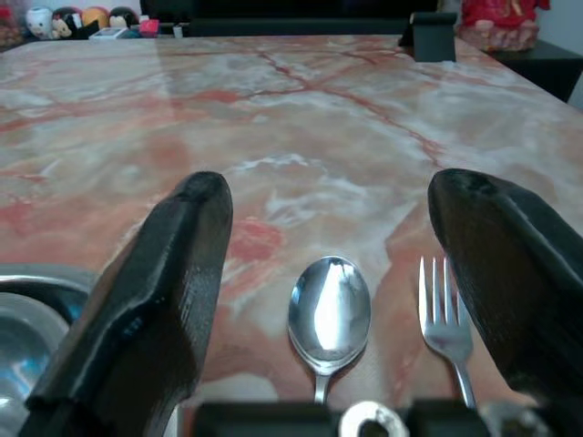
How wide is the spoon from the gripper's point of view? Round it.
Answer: 4 centimetres
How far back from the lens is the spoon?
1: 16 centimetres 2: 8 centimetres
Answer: 1
